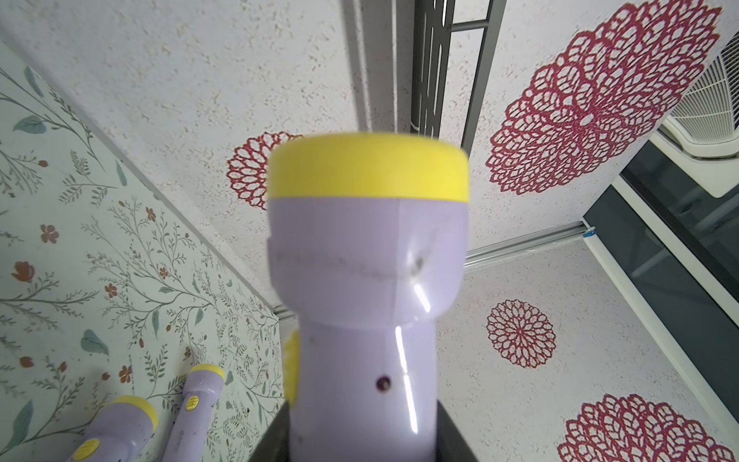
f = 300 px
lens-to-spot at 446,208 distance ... 64 mm
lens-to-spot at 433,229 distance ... 62 mm
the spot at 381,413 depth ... 63 mm
